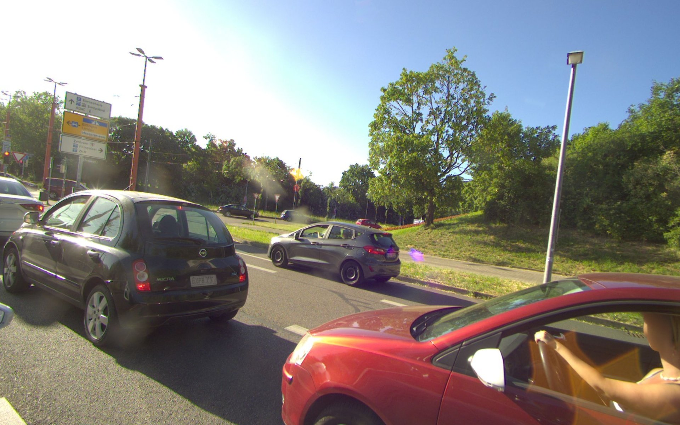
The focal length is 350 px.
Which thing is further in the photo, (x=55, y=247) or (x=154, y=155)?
(x=154, y=155)

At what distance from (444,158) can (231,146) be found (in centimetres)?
6568

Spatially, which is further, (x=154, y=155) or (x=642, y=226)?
(x=154, y=155)

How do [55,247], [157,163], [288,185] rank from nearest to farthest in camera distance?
[55,247] → [157,163] → [288,185]

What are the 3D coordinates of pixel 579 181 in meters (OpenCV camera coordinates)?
(13.07, -2.12, 19.15)

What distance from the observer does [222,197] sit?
73.6 m

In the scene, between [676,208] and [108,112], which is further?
[108,112]

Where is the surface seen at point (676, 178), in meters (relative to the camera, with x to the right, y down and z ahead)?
(15.46, -1.94, 16.14)

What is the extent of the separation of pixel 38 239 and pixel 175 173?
66.6 m

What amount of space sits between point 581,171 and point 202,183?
69.5 m

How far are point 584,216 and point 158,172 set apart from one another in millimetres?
66753

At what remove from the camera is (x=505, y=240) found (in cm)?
1894

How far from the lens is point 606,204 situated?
1753 centimetres

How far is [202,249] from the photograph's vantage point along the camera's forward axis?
3.88 m

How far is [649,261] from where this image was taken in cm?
1456

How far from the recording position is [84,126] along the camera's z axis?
789 inches

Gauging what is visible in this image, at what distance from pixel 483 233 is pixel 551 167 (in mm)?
5163

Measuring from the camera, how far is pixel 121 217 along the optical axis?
394cm

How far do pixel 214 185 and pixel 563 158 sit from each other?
69898 millimetres

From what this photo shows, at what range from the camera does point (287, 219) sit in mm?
45760

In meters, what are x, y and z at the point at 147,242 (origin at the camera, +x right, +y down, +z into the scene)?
(-1.99, 0.20, 3.60)

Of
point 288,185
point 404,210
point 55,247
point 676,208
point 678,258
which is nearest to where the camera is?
point 55,247

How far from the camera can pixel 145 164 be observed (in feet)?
208
